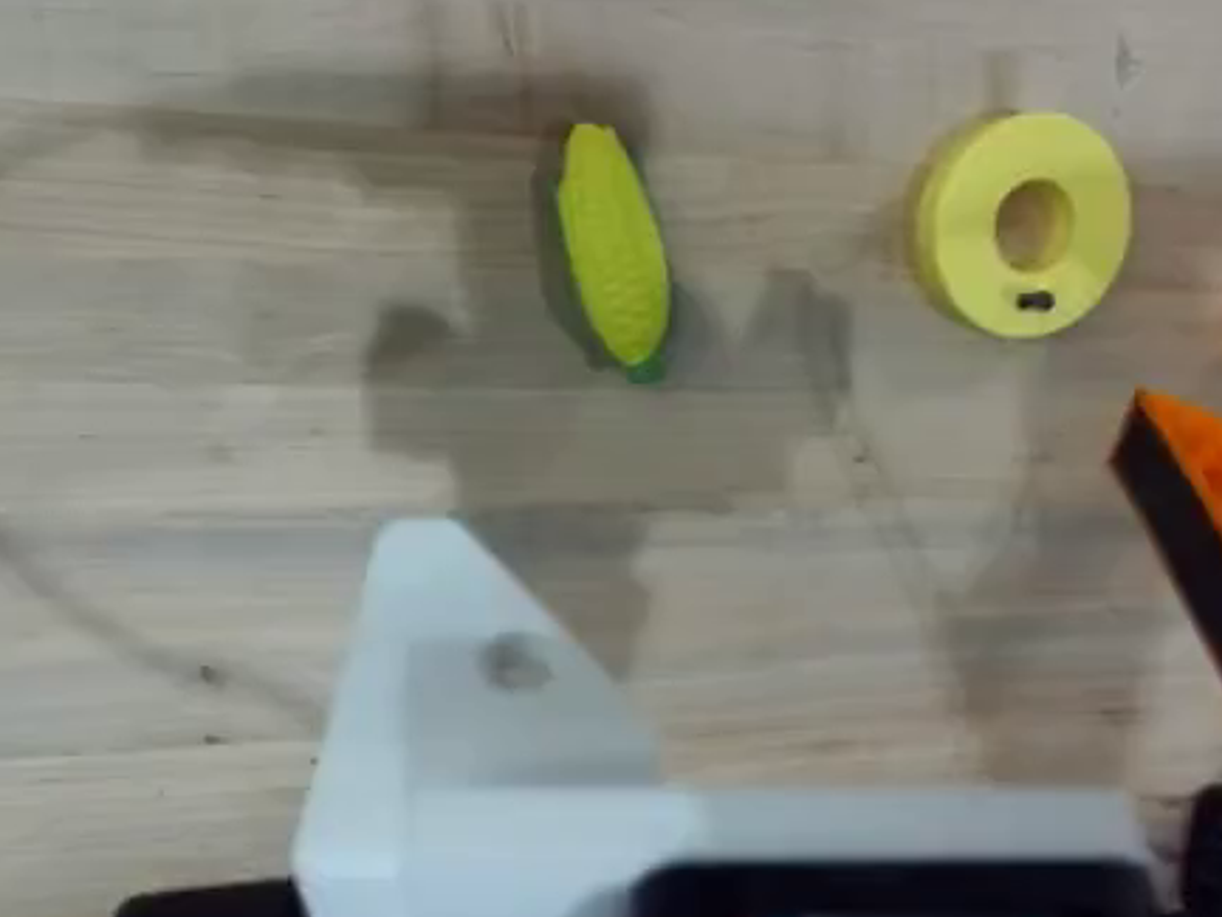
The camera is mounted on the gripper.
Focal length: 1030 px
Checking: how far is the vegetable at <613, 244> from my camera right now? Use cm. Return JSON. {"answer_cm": 36.2}
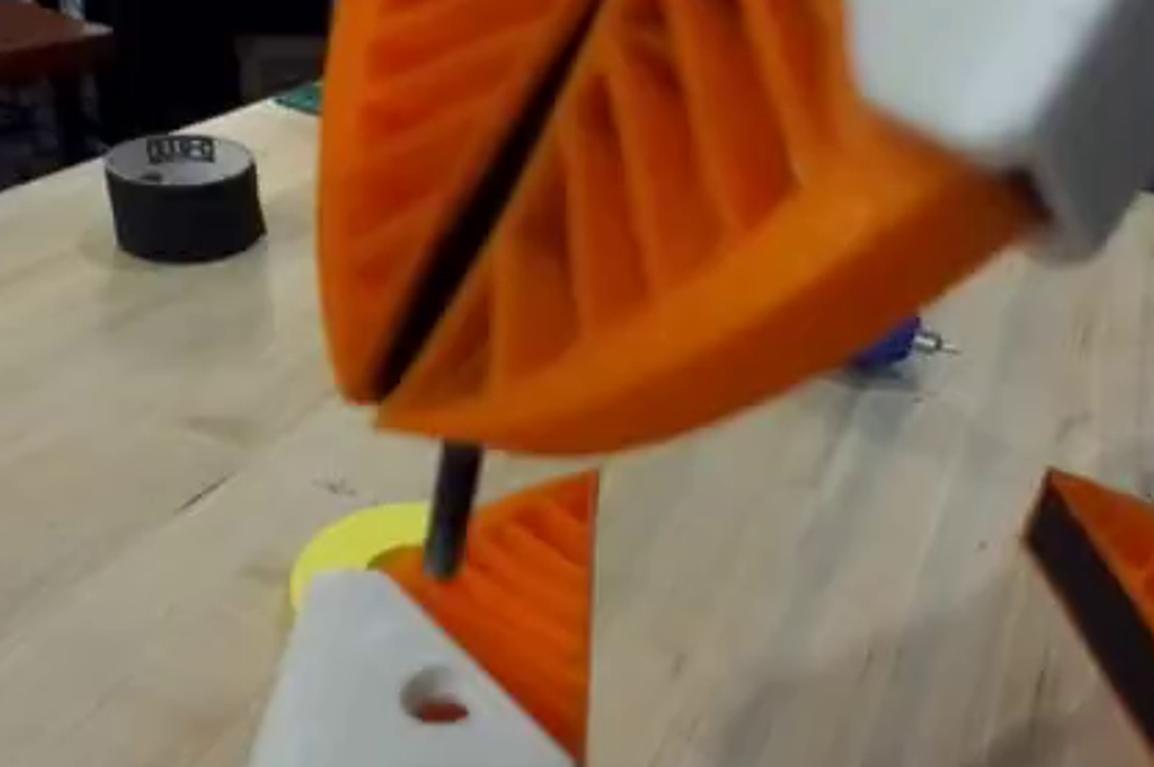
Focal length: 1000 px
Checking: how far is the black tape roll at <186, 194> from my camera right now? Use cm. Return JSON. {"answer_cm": 56.3}
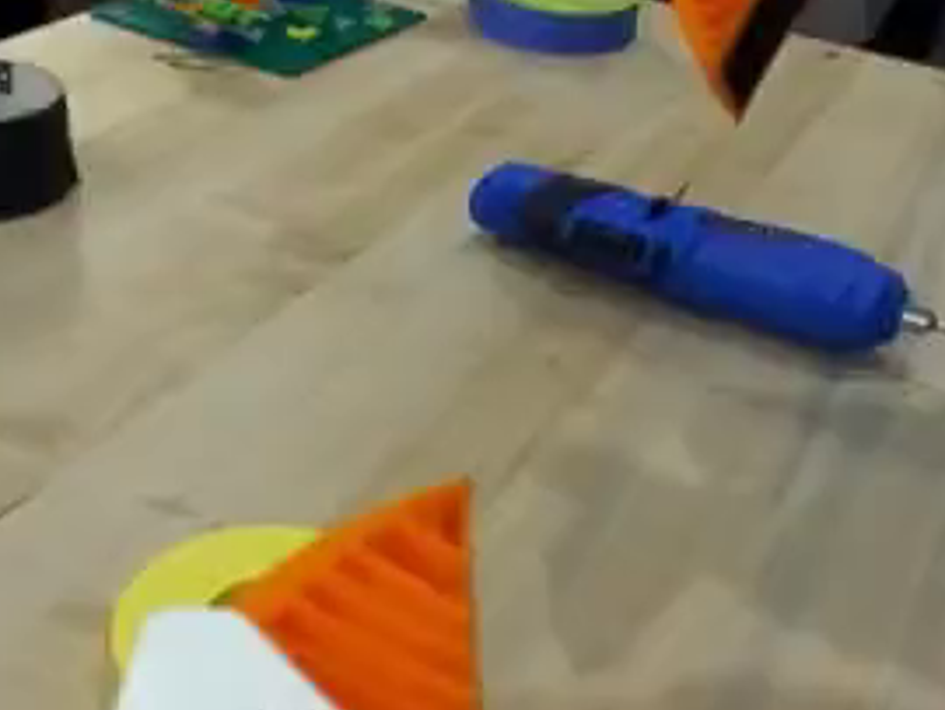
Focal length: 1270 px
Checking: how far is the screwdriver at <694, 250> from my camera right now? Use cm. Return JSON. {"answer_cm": 55.9}
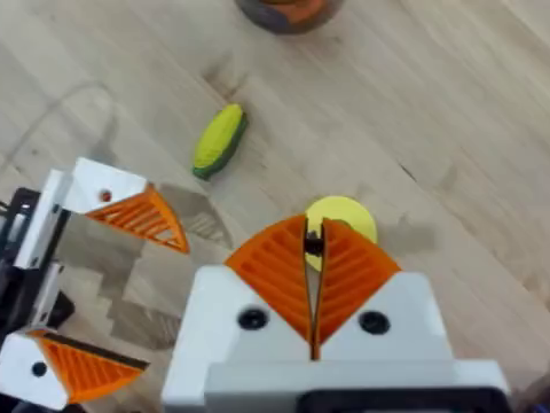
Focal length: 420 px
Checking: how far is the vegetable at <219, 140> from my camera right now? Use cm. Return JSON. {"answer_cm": 45.3}
